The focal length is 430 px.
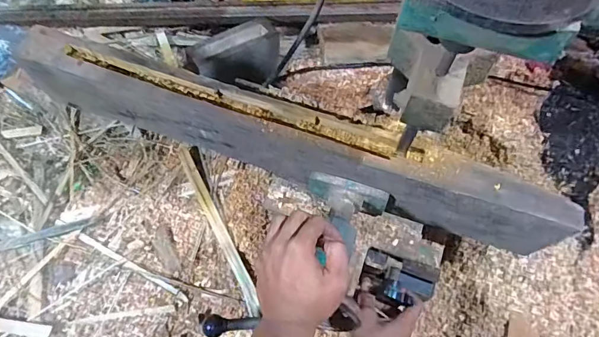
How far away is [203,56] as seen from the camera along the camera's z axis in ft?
2.531

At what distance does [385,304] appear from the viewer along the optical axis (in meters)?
0.605

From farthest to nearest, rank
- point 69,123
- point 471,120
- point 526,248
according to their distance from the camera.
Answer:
point 69,123, point 471,120, point 526,248

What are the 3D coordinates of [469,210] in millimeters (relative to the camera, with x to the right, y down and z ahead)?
(203, 50, 521)

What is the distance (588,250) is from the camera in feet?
2.339

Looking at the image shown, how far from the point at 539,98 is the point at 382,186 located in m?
0.534

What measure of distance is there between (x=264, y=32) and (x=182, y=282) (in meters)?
0.493

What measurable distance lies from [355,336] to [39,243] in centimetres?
57.8

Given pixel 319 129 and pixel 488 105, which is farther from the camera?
pixel 488 105

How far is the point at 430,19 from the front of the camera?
0.839 ft

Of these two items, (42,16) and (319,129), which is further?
(42,16)

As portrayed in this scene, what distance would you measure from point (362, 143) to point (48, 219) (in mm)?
594

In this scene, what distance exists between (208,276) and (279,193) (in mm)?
233

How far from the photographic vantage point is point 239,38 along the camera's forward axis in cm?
81.9

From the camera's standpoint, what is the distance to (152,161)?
81.1 cm

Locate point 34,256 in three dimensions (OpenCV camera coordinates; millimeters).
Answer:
(-465, 154, 748)

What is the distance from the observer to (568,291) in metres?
0.655

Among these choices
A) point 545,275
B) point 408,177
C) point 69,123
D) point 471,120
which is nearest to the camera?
point 408,177

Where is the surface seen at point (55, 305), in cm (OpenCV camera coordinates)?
(-41.4, 23.3, 72.8)

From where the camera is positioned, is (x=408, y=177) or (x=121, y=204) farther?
(x=121, y=204)

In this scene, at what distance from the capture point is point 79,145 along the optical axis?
32.65 inches

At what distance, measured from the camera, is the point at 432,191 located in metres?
0.502

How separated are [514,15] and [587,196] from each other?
66.6cm
